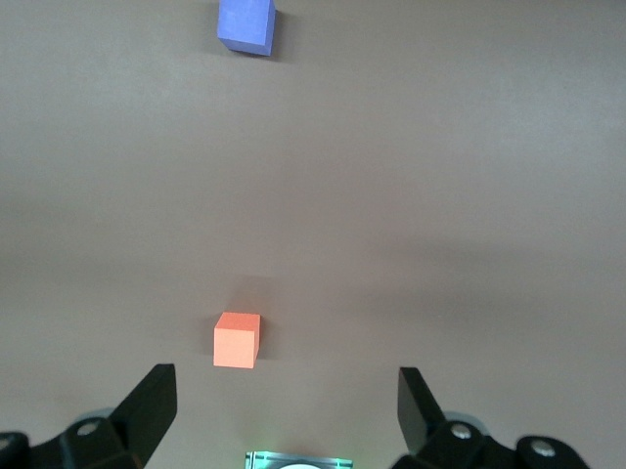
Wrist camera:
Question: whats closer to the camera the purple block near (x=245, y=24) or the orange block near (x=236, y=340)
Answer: The purple block

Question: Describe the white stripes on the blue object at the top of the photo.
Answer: It's plain blue, with no stripes.

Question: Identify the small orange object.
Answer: It's a small cube-shaped block.

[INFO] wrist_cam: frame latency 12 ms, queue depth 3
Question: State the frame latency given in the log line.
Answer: 12 ms

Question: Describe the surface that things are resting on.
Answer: It's a plain, smooth greyish-beige surface.

